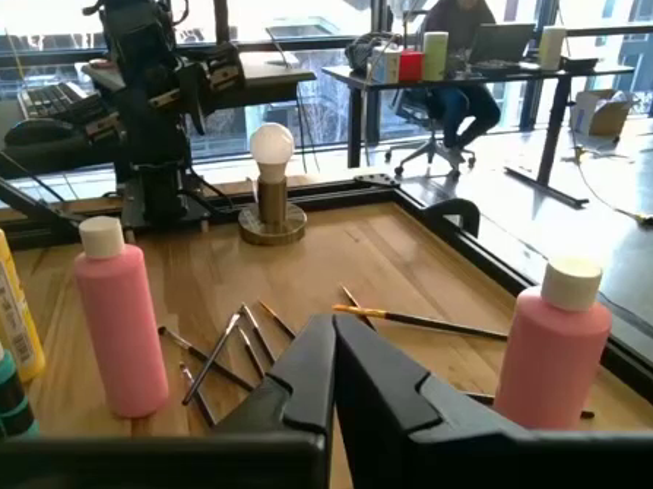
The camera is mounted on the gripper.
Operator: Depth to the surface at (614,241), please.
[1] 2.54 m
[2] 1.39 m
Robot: 1
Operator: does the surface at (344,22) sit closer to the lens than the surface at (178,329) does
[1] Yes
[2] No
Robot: 2
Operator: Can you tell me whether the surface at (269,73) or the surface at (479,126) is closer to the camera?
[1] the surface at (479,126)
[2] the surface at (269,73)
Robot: 2
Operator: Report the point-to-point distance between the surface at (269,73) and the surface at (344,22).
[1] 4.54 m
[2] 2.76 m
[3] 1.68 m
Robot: 2
